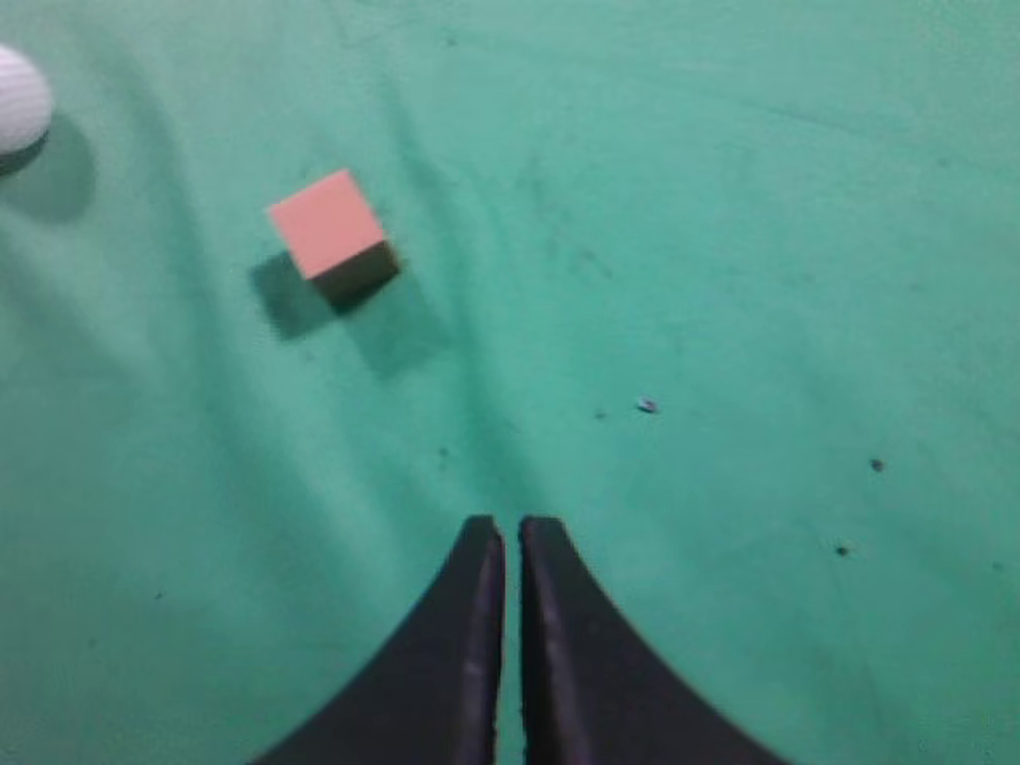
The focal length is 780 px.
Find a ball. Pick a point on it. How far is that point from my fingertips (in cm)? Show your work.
Where the fingertips would meet: at (506, 517), depth ≈ 12.1 cm
Ball: at (19, 99), depth ≈ 28.7 cm
Forward = object depth − fingertip depth = 28.7 − 12.1 = 16.6 cm
Right of the fingertips ≈ -17.9 cm
Down from the fingertips ≈ -11.8 cm
Straight-line distance = √(forward² + right² + down²) = √(16.6² + (-17.9)² + (-11.8)²) = 27.1 cm
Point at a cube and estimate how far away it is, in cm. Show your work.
Pixel: (330, 235)
Edge pixels: (309, 187), (364, 298)
Size in the image = √((364 − 309)² + (298 − 187)²) = 124 px
Real size ≈ 4.5 cm
Distance from the camera = focal length × real size / size in the image = 780 × 4.5 / 124 = 28.3 cm
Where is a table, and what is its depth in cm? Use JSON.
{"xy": [765, 239], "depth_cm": 29.5}
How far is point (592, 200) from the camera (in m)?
0.301
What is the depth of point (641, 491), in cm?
27.2
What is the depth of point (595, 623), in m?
0.085
